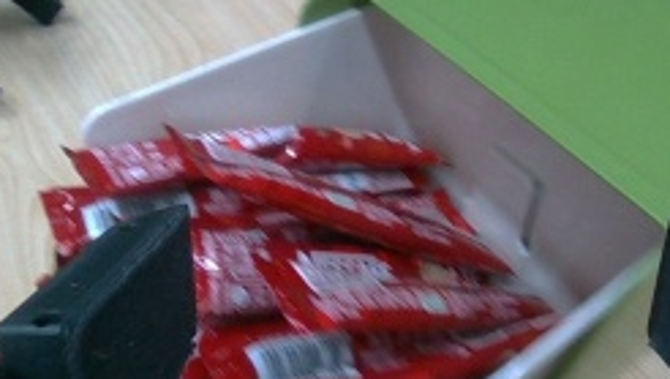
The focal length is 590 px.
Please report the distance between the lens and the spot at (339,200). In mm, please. 179 mm
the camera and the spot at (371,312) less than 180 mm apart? Yep
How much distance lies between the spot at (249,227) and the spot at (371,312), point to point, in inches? 2.0 in
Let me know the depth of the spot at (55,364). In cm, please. 6.2 cm
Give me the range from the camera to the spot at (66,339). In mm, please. 61 mm
